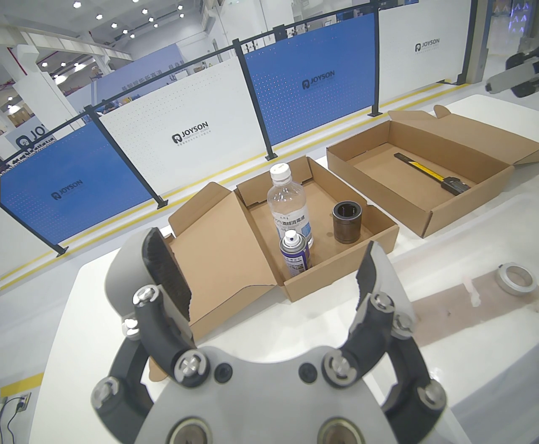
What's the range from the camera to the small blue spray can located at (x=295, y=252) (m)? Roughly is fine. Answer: 0.30m.
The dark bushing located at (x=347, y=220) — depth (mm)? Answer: 349mm.
